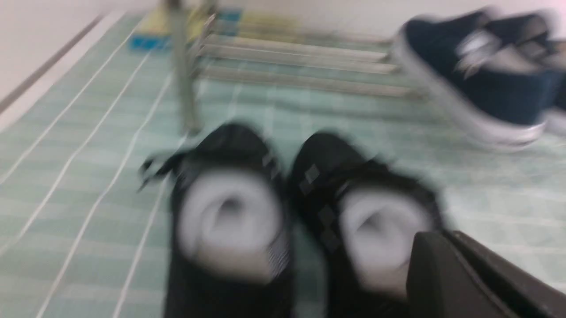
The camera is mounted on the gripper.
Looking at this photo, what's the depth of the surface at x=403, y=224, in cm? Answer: ~28.3 centimeters
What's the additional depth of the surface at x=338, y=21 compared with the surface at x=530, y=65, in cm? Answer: ~33.7 centimeters
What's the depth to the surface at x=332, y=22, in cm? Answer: ~69.8 centimeters
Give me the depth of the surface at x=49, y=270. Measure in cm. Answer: ~28.8 centimeters
